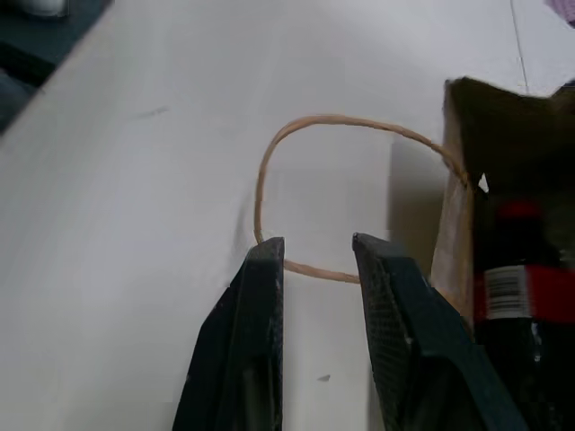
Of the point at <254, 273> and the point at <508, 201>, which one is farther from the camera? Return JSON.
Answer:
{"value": "point at <508, 201>"}
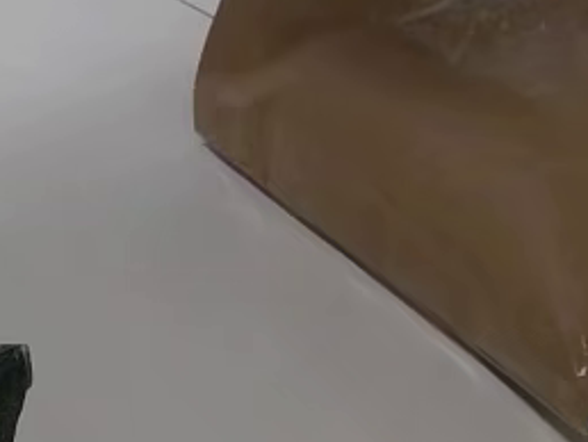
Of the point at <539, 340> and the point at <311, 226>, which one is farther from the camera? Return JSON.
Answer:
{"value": "point at <311, 226>"}
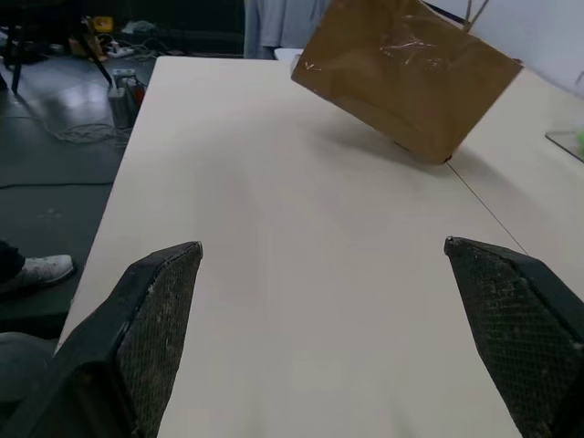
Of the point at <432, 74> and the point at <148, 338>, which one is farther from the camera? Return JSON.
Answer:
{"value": "point at <432, 74>"}
